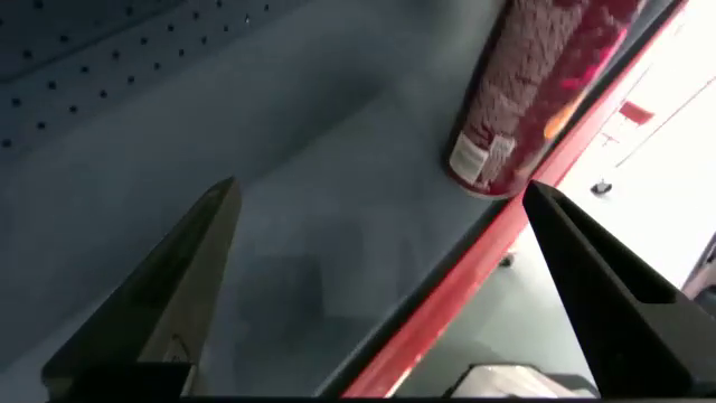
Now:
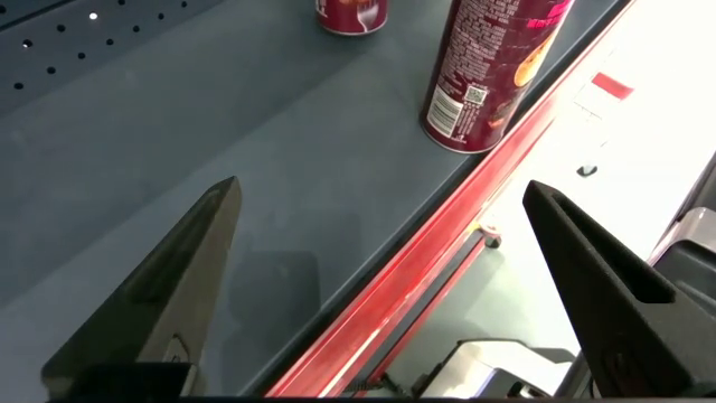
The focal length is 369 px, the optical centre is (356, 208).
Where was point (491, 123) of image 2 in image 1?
[517, 171]
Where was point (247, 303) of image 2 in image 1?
[267, 358]
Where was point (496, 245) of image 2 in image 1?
[508, 263]
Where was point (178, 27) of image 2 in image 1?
[200, 62]
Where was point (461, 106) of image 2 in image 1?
[486, 155]
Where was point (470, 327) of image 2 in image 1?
[482, 349]
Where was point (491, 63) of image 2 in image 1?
[521, 118]
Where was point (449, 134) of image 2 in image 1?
[472, 180]
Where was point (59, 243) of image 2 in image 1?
[81, 289]
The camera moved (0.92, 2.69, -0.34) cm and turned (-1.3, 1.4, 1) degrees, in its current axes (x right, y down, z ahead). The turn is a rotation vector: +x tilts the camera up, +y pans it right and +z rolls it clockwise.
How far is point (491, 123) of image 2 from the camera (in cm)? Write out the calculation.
Match in image 1: (517, 171)
Lens distortion: small
With the camera's turn undone = (517, 171) rotated by (1.3, -1.4, -1) degrees = (506, 160)
Disparity in y = 160 − 123 = 37 px
Pixels from centre = 160 − 208 = -48 px
Depth = (focal length × move down − pixels from centre × move ahead) ÷ disparity = (369 × 2.69 − (-48) × (-0.34)) ÷ 37 = (992.61 − 16.32) ÷ 37 = 976.29 ÷ 37 = 26.4 cm
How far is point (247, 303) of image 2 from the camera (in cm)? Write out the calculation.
Match in image 1: (267, 358)
Lens distortion: small
With the camera's turn undone = (267, 358) rotated by (1.3, -1.4, -1) degrees = (261, 351)
Disparity in y = 351 − 303 = 48 px
Pixels from centre = 351 − 208 = 143 px
Depth = (focal length × move down − pixels from centre × move ahead) ÷ disparity = (369 × 2.69 − 143 × (-0.34)) ÷ 48 = (992.61 − (-48.62)) ÷ 48 = 1041.23 ÷ 48 = 21.7 cm
